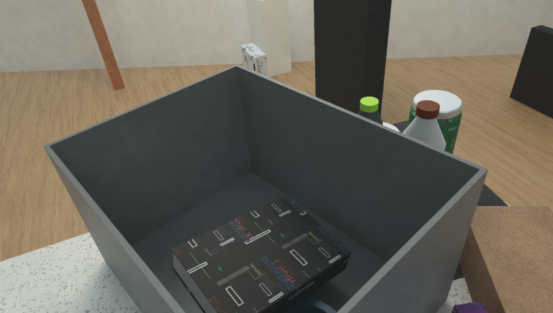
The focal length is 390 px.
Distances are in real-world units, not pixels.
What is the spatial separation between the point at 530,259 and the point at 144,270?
435mm

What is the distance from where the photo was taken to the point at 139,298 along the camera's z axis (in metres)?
0.46

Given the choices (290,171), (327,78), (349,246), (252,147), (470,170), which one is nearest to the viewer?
(470,170)

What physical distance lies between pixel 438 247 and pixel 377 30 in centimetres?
173.1

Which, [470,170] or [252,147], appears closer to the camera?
[470,170]

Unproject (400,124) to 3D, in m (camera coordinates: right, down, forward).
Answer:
(0.268, -0.068, 0.845)

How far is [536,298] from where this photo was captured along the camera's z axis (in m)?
0.42

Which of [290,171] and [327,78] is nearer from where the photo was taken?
[290,171]

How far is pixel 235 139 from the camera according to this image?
2.251ft

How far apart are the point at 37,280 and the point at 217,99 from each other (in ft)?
1.26

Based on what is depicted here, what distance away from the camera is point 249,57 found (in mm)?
2738

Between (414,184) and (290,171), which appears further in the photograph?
(290,171)

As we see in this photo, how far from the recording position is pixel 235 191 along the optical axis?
2.330 ft

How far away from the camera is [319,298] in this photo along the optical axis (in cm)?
52.4

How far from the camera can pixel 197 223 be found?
65.4cm

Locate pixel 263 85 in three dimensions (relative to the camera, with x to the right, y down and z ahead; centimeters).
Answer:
(-1.9, -10.7, 59.0)

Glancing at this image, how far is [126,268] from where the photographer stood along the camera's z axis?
403mm

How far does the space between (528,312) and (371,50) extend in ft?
5.63

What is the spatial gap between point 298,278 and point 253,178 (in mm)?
305

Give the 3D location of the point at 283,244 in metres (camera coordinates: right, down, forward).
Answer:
(0.009, 0.112, 0.495)

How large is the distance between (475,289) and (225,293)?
1.037 ft

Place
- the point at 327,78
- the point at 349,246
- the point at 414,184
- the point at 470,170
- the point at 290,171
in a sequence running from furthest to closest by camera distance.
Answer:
the point at 327,78 → the point at 290,171 → the point at 349,246 → the point at 414,184 → the point at 470,170

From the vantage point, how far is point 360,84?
209.5 centimetres
